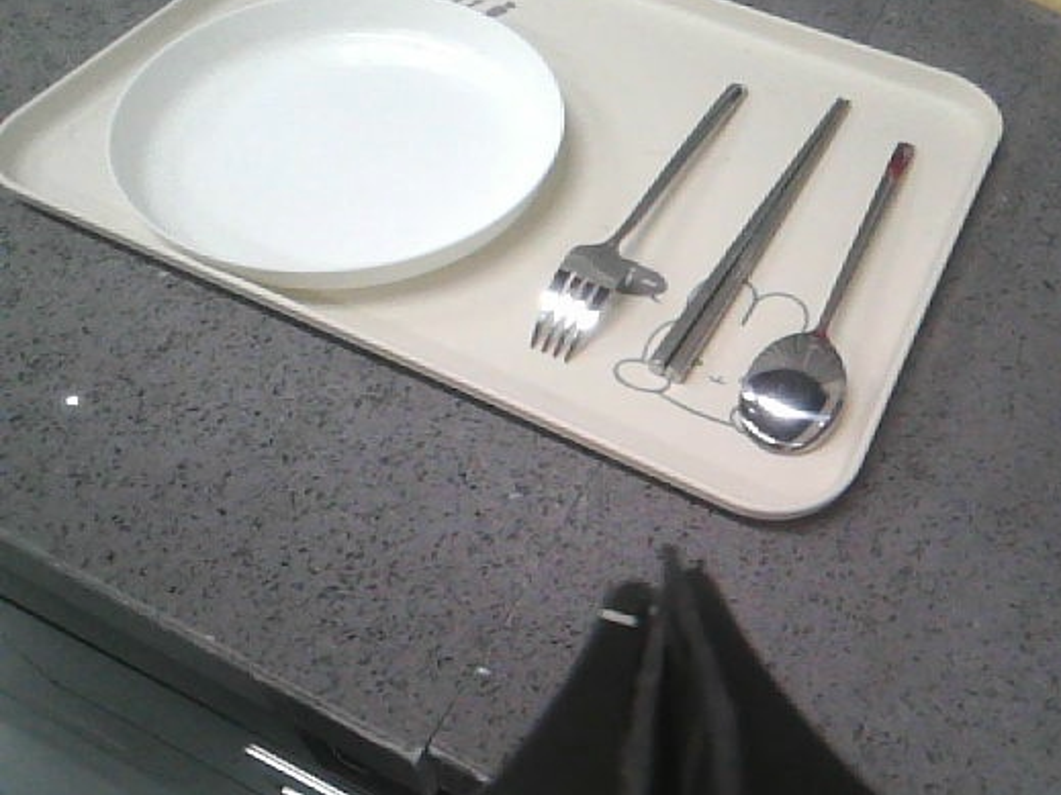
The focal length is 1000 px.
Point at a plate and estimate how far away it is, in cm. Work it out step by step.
Location: (330, 137)
Opposite edges: (109, 138), (561, 138)
Size in pixels = 561 - 109 = 452 px
True size ~ 18.2 cm
Depth = focal length * true size / size in pixels = 1000 * 18.2 / 452 = 40.3 cm
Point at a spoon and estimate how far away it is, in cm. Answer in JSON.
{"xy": [792, 387], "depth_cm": 36.3}
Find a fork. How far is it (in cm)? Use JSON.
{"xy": [593, 270], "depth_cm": 38.9}
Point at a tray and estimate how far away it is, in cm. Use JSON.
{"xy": [638, 45], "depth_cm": 49.7}
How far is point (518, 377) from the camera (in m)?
0.370
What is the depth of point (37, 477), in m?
0.337
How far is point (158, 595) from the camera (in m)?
0.314
